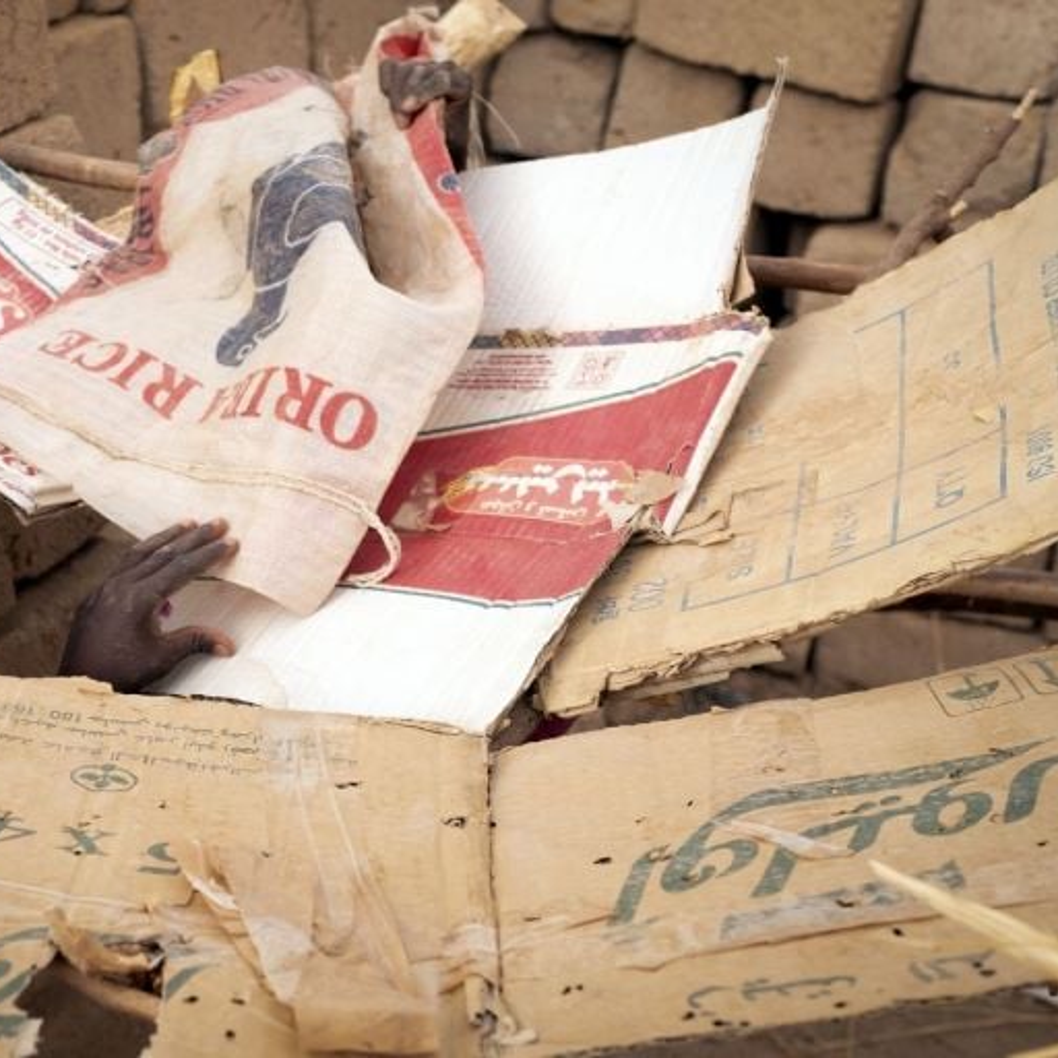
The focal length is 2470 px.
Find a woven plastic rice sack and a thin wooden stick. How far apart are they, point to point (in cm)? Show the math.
Woven plastic rice sack: pixel (255, 325), depth ≈ 202.2 cm
Thin wooden stick: pixel (951, 193), depth ≈ 219.1 cm
Gap across the image ≈ 62.5 cm
Depth gap = 219.1 - 202.2 = 16.9 cm
Distance = sqrt(gap across the image^2 + depth gap^2) = sqrt(62.5^2 + 16.9^2) = 64.7 cm
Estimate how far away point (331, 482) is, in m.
1.893
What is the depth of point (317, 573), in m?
1.881
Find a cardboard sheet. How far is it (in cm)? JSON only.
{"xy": [532, 439], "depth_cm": 202.2}
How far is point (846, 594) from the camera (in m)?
1.723
